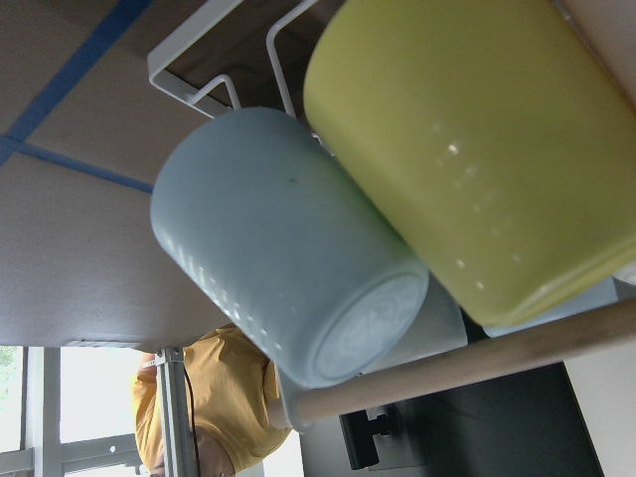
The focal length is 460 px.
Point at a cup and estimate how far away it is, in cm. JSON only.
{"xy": [256, 213], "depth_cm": 14.0}
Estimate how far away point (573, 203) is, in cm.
9.2
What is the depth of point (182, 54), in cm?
22.4
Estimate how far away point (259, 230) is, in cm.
13.8
